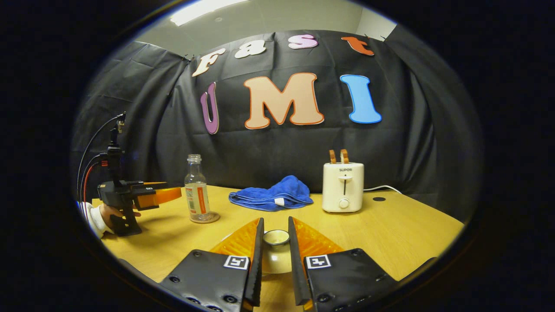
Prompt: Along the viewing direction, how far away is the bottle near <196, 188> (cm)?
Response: Roughly 30.1 centimetres

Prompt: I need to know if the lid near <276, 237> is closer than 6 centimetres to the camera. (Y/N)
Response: N

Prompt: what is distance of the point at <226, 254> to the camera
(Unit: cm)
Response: Roughly 6.4 centimetres

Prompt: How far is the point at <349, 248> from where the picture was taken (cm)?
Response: Roughly 19.0 centimetres

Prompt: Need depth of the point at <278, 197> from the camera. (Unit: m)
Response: Roughly 0.487 metres

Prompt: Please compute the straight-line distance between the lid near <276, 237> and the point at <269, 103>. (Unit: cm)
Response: Roughly 68.6 centimetres

